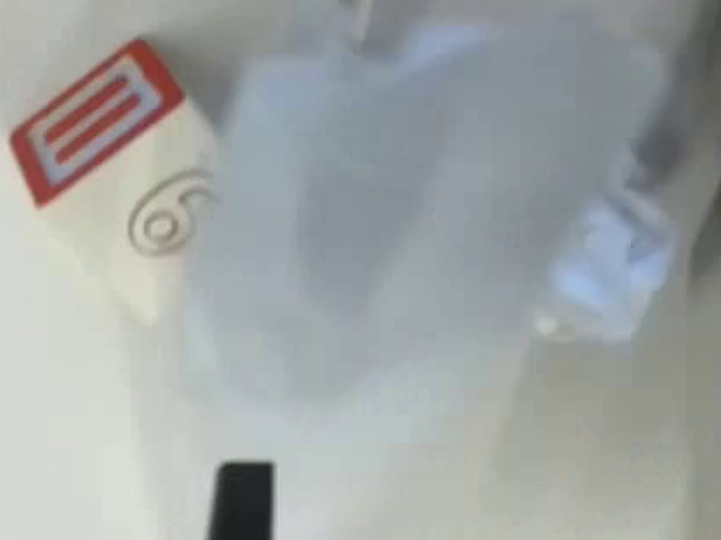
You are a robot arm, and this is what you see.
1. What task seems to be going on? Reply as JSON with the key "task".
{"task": "possibly picking up or clearing away litter"}
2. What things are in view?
A red, white and cream packet, a pale translucent sheet or bag, a crumpled whitish scrap, and a dark gripper tip
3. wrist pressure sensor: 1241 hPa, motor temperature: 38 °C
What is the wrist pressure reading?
1241 hPa
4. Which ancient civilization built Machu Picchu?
The Inca
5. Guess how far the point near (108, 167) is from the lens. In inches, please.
Around 8.7in.
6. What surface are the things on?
A plain, pale off-white surface
